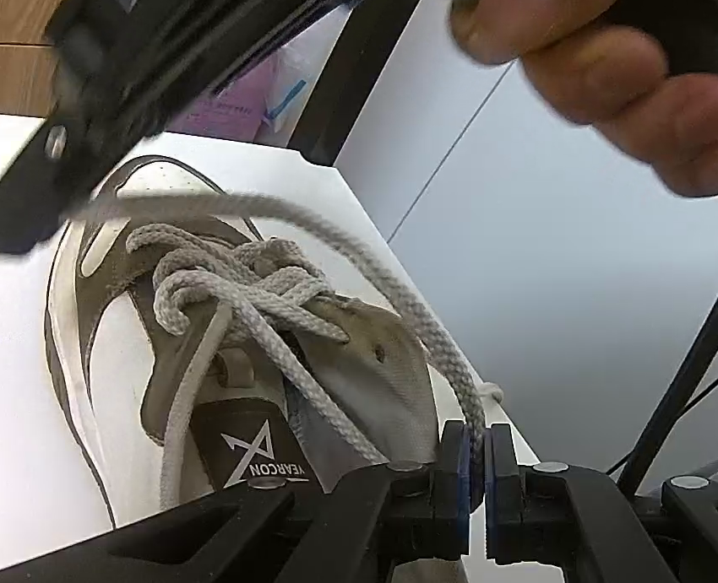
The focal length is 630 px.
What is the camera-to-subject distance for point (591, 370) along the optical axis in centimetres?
55.4

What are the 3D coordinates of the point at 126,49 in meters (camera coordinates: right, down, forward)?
(-0.039, -0.038, 0.092)

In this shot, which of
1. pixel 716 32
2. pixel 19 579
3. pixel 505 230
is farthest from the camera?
pixel 505 230

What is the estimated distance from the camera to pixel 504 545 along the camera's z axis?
0.314 ft

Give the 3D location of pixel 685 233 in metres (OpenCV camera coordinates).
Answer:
(0.268, -0.049, 0.474)

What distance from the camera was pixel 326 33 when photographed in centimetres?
79.0

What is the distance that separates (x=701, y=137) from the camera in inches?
4.73

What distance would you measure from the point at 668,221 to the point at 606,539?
47.8 cm

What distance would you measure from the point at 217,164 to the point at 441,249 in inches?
13.74

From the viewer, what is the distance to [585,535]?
3.01 inches

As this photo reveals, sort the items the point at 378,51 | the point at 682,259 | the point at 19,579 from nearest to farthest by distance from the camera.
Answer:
1. the point at 19,579
2. the point at 378,51
3. the point at 682,259

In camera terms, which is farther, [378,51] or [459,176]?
[459,176]

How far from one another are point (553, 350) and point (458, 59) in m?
0.321

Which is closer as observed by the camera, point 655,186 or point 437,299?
point 655,186

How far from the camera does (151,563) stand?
0.072 m

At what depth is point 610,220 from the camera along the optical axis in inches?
20.74

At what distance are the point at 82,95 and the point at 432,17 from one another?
633 mm

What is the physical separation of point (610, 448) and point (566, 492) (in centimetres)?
50.1

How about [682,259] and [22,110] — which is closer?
[682,259]

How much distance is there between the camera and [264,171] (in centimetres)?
40.4

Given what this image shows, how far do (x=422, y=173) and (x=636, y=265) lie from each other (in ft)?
0.887

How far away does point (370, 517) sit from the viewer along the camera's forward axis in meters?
0.086

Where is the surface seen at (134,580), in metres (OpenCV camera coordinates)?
(-0.029, 0.034, 0.068)
